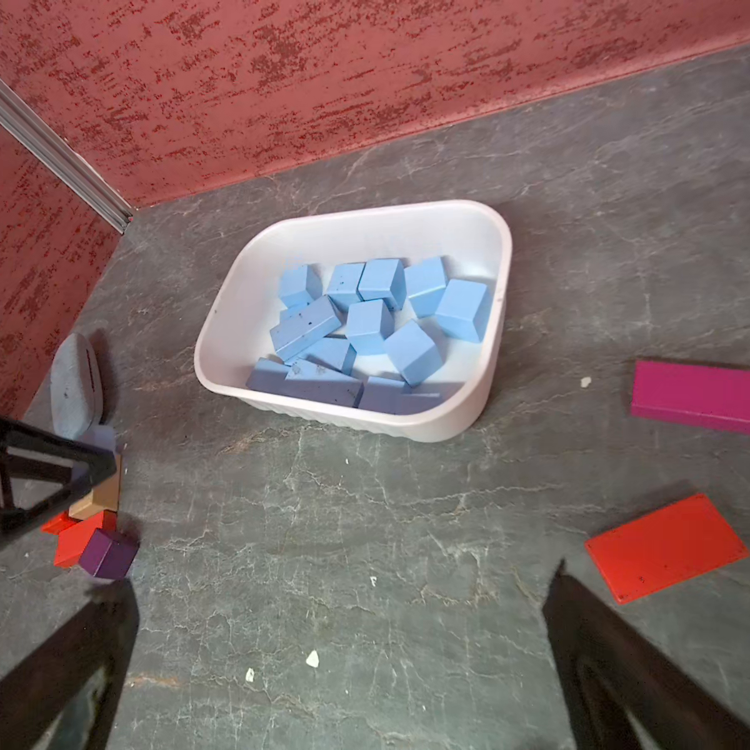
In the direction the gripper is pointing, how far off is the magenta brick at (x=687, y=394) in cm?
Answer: 13.9
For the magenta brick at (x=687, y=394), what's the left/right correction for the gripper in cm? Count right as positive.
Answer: 19.1
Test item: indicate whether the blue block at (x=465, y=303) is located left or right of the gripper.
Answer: right
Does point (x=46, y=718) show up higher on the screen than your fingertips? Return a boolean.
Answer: false
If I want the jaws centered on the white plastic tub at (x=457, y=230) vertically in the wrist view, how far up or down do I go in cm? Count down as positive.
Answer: -3.3
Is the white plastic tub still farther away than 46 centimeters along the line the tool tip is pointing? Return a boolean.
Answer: false
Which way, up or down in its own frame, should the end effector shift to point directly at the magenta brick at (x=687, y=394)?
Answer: down
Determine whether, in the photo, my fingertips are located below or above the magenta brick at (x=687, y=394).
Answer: below
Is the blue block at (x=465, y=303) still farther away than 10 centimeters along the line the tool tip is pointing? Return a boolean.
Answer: true
